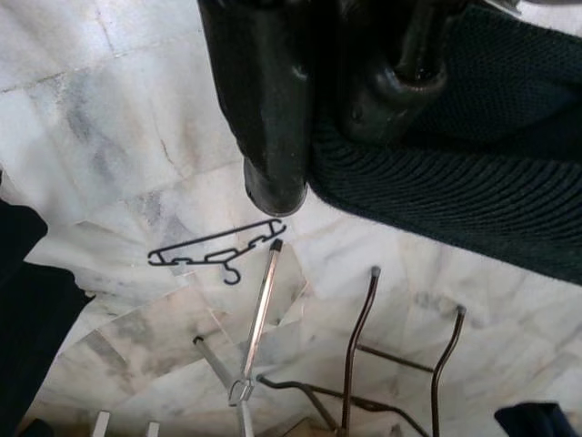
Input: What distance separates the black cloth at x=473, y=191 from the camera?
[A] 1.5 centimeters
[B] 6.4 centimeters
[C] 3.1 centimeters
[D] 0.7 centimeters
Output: B
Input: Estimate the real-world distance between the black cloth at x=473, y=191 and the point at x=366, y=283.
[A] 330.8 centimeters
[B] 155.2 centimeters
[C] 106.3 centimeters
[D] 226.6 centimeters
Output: C
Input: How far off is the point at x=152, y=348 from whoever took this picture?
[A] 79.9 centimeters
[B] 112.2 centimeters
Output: B
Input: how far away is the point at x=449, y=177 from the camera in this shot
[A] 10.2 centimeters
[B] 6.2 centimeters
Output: B
